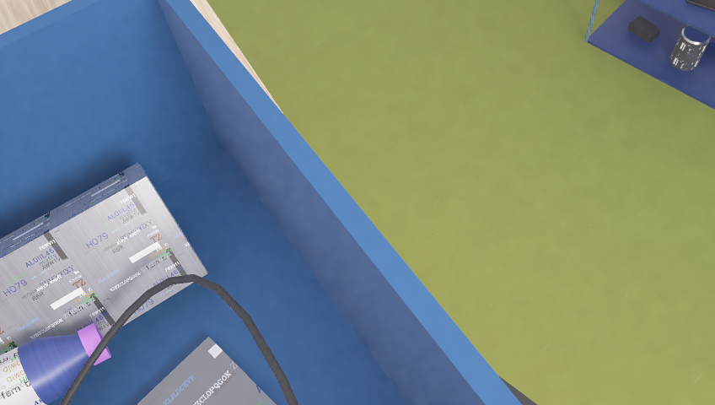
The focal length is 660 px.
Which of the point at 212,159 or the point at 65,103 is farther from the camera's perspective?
the point at 212,159

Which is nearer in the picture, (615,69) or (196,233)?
(196,233)

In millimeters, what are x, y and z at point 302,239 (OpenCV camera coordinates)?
(-45, 30, 533)

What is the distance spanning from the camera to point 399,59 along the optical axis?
1.96 meters

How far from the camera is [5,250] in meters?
0.51

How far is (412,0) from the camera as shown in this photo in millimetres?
2084

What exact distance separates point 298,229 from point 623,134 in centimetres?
145.5

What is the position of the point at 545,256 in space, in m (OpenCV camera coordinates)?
(0.456, 0.132, 1.584)

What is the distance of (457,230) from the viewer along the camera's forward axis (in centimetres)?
164.1

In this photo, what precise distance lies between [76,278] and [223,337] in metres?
0.13

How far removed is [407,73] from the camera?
192.5cm

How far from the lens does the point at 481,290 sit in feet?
5.09

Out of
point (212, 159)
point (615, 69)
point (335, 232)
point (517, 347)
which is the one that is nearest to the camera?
point (335, 232)

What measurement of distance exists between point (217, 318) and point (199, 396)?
7.1 cm

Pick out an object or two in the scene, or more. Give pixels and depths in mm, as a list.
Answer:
- box (91, 261): 517 mm
- bottle (46, 366): 478 mm

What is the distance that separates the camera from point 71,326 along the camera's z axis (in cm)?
52.3

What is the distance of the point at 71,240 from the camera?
1.666ft

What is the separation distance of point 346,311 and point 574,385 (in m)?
1.05
